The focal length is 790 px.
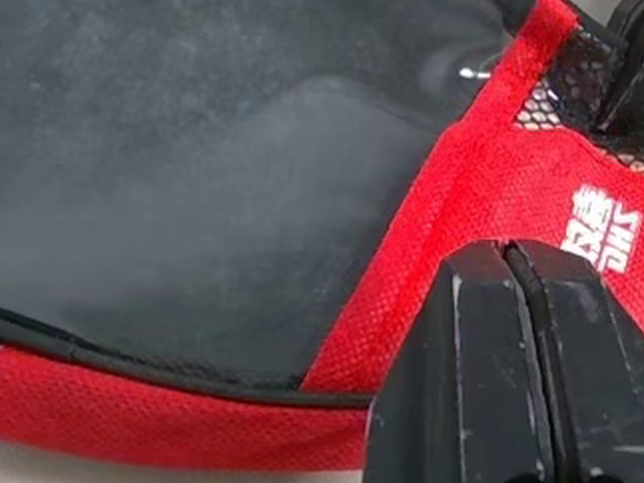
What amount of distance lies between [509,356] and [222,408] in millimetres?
83

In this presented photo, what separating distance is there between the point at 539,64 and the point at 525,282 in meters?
0.135

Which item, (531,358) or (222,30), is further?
(222,30)

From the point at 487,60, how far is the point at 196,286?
94mm

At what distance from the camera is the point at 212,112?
0.179m

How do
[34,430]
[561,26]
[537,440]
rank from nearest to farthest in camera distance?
[537,440], [34,430], [561,26]

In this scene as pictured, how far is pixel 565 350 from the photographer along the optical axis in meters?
0.068

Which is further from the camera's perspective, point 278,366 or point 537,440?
point 278,366

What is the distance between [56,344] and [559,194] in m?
0.108

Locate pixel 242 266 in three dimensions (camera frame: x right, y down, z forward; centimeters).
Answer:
(-1.6, 0.5, 16.4)

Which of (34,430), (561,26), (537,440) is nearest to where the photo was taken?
(537,440)

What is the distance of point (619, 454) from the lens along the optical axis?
6.0 cm

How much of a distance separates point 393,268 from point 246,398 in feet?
0.129

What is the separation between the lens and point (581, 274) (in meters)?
0.080

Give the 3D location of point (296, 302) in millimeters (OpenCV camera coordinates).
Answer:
(-5, 12, 161)

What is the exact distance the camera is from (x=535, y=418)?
0.063m

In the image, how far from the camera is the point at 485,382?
0.214 feet

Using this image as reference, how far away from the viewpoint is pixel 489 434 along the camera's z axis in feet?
0.202

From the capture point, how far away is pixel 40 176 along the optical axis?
16.6 cm

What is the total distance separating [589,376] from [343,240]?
0.106 metres

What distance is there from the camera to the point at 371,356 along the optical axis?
15.0cm

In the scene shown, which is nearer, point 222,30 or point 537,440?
point 537,440

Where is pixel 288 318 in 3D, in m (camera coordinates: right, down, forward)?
(-0.006, 0.015, 0.159)
